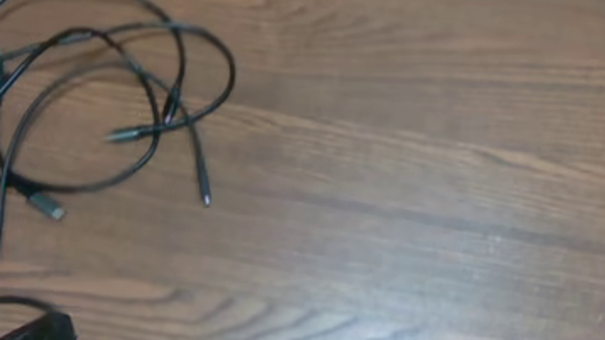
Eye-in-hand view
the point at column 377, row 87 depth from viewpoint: 49.8 cm
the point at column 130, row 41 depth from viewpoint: 50.7 cm
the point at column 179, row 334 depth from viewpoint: 40.4 cm
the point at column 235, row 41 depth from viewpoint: 51.2 cm
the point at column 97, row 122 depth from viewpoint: 47.1 cm
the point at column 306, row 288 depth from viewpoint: 42.1 cm
